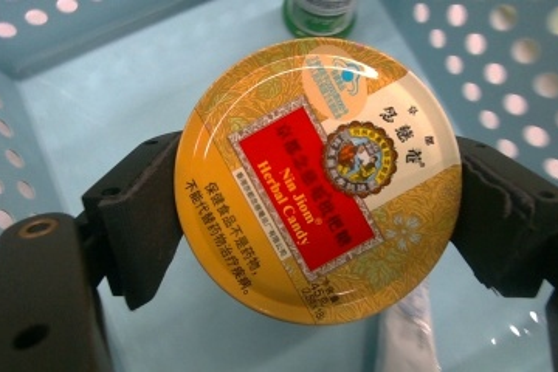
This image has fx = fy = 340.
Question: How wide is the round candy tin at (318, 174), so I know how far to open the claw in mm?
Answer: It's about 62 millimeters across.

